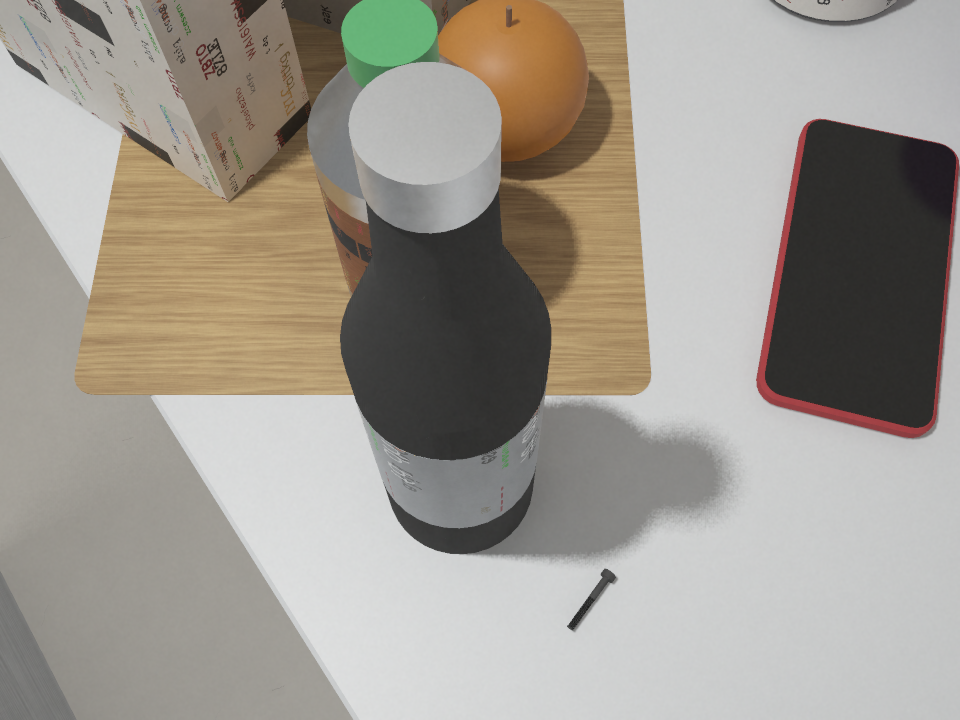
**Question:** Next: depth of the bolt seen at 592,597 minus depth of the bottle seen at 443,313. Roughly is fine. Tell me briefly.
**Answer:** The gap is 0.15 m.

**Question:** Measure the straight-line distance from the phone seen at 862,279 to the bolt seen at 592,597. Roughly is fine. Tell me briefly.
**Answer:** About 0.19 m.

**Question:** Give an estimate of the distance between the bottle seen at 443,313 and point 832,401. Roughly is fine. Tell me briefly.
**Answer:** Just about 0.24 m.

**Question:** Please report the distance between the lens and the phone seen at 862,279. Roughly is fine. Tell me briefly.
**Answer:** I'd estimate 0.43 m.

